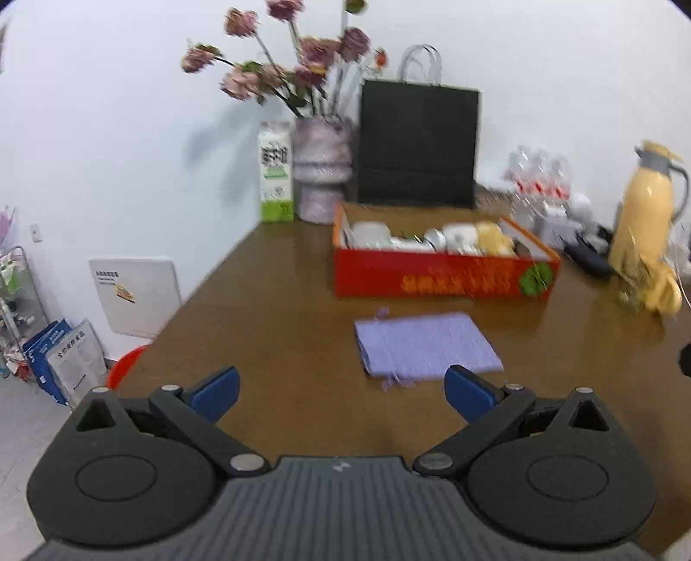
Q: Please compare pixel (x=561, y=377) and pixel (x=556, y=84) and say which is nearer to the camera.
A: pixel (x=561, y=377)
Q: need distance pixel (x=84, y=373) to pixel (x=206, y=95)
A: approx. 1.209 m
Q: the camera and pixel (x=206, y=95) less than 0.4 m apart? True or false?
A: false
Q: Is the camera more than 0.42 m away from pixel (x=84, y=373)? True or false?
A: true
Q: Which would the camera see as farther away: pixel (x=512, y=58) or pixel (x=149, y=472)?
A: pixel (x=512, y=58)
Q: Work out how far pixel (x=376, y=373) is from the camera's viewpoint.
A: approx. 0.281 m
